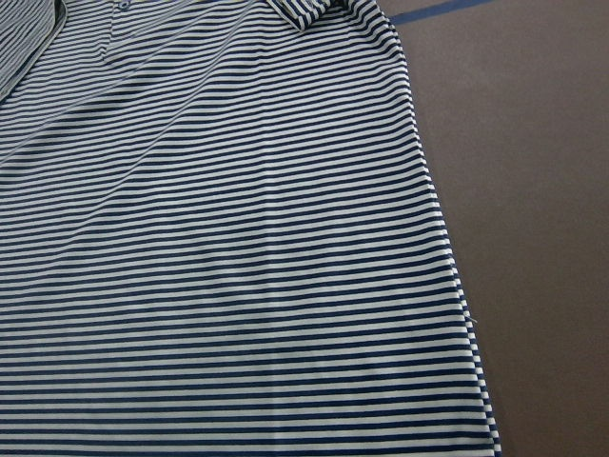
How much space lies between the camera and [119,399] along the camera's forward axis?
0.924 ft

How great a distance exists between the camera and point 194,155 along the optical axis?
336 millimetres

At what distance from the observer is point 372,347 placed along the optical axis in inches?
10.14

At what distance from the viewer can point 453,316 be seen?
25.0cm

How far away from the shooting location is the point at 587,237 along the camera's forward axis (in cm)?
25.4

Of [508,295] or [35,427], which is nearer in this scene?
[508,295]

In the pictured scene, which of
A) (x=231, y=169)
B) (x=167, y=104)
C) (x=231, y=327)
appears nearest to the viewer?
(x=231, y=327)

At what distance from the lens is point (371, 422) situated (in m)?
0.244

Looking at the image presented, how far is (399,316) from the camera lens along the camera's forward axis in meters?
0.260

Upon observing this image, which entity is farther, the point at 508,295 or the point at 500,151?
the point at 500,151

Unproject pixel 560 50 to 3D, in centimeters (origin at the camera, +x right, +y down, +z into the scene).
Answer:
(17.3, -12.0, 29.8)

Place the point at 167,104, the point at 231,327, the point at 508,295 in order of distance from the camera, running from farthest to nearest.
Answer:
the point at 167,104, the point at 231,327, the point at 508,295

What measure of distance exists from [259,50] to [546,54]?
0.211 m

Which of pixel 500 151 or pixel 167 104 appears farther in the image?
pixel 167 104

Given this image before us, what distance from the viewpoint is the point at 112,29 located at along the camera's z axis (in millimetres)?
404

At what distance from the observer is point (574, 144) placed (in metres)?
0.274

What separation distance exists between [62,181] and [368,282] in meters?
0.262

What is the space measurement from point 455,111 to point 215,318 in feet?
0.697

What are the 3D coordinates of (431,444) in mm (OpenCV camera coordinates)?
(67, 115, 234)

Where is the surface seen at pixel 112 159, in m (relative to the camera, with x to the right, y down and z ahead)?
(-0.155, -0.054, 0.353)

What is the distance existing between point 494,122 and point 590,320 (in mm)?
134

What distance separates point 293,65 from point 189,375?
239 millimetres

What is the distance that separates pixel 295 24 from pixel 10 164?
0.266 meters
